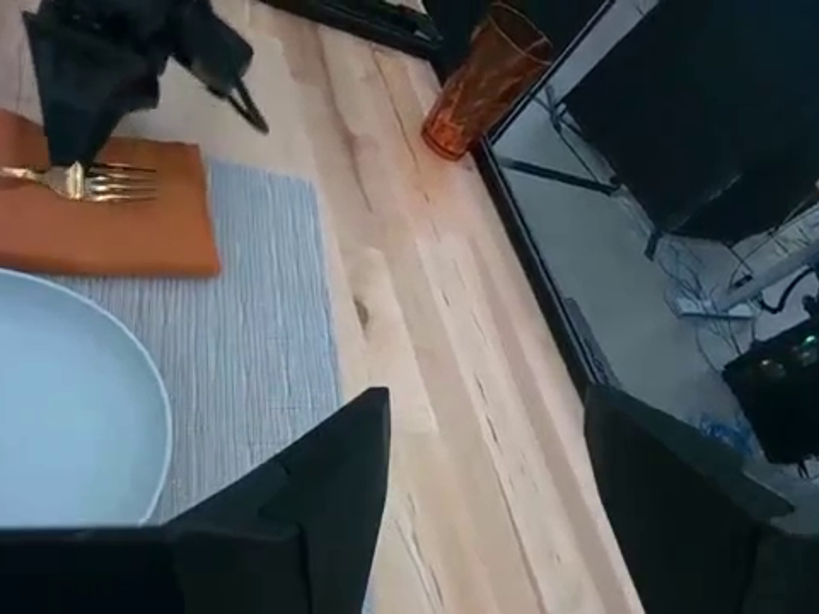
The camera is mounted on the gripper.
From which side should air be blown at the grey placemat at pixel (234, 330) to move it away from the photo's middle, right or left?
Answer:
right
If the goal is to get the fork at pixel (113, 181) nearer the photo's vertical midline, should I tap its right or left side?
Answer:
left
